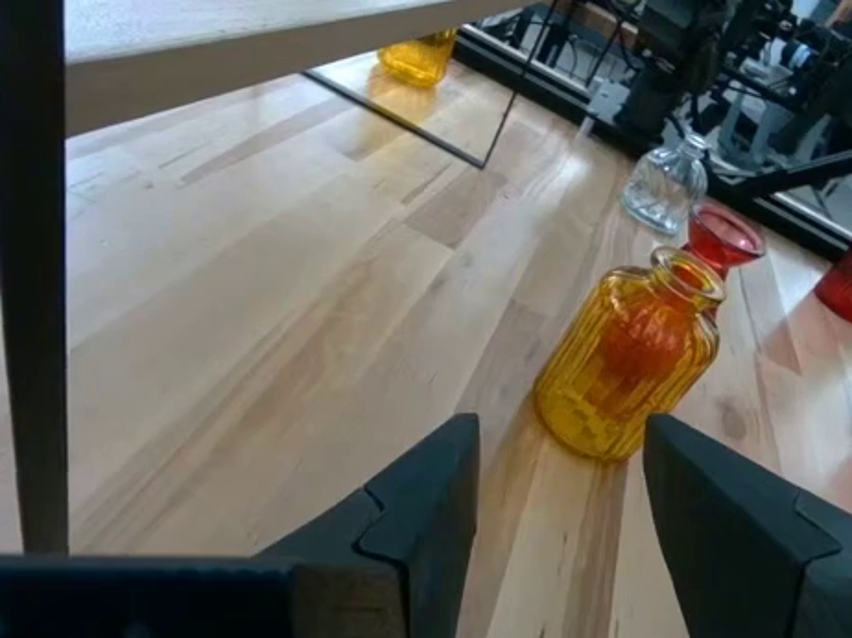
Q: wondering how long the amber vase near column 629, row 360 is
Answer in mm.
A: 103 mm
Q: Taking depth into account, what's the distance between the amber vase near column 629, row 360 and the red vase near column 718, row 235? Answer in mm.
A: 83 mm
Q: I'd like to know the width of the amber vase near column 629, row 360. Answer in mm.
A: 59 mm
